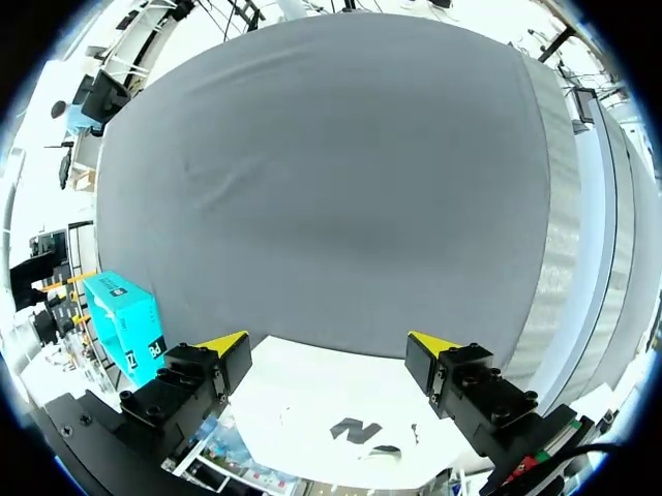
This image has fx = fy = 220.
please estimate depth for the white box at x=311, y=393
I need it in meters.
It's about 0.259 m away.
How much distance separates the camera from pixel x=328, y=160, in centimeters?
Somewhere near 30.5 cm.
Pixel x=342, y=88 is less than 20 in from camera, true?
Yes
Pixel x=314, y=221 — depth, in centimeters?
32.5 cm.
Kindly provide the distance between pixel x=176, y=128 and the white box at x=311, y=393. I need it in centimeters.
About 60.8 cm, straight-line.
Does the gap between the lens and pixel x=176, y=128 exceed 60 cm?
No
